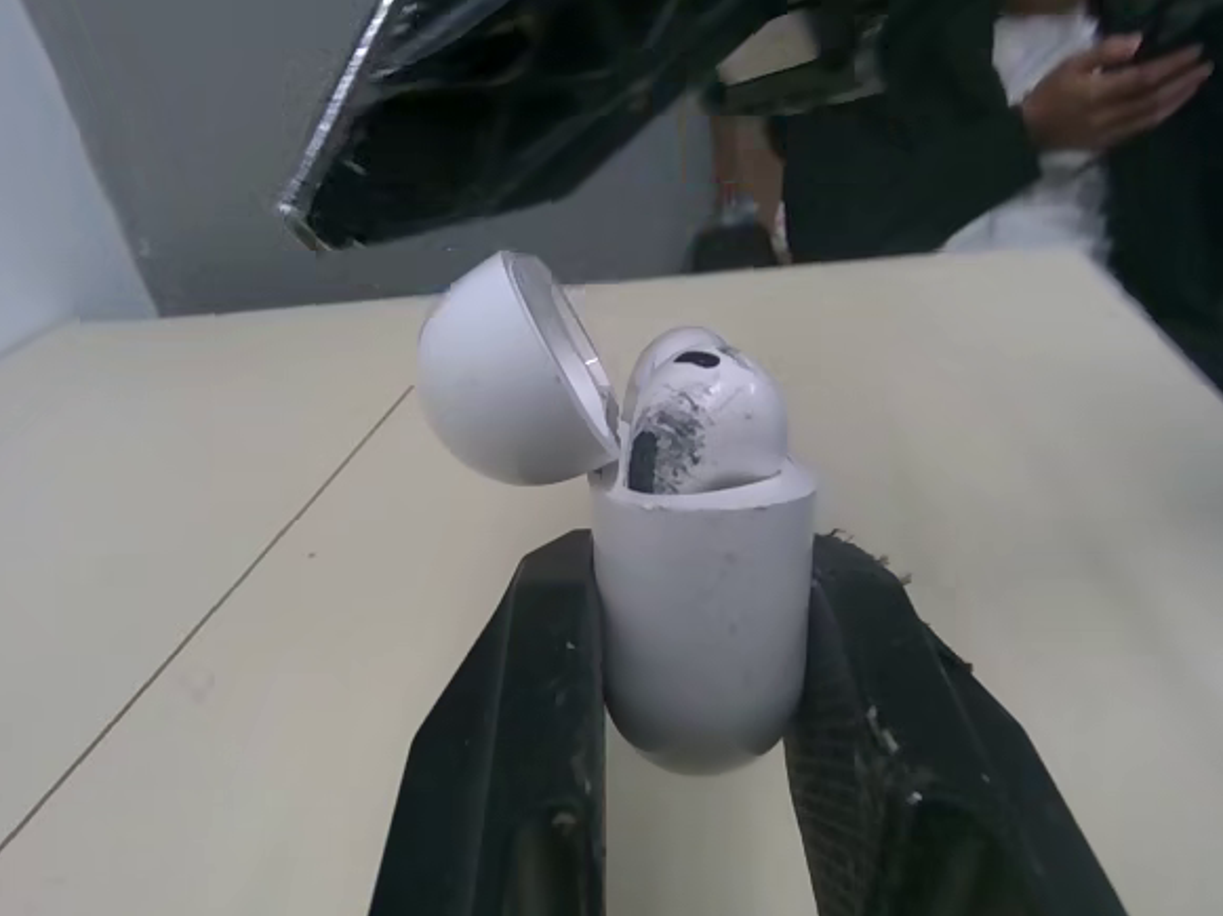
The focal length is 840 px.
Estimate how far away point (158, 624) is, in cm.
29.5
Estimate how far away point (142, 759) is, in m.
0.241
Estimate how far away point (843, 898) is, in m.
0.068
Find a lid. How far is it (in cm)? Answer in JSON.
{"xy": [514, 386], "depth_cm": 7.1}
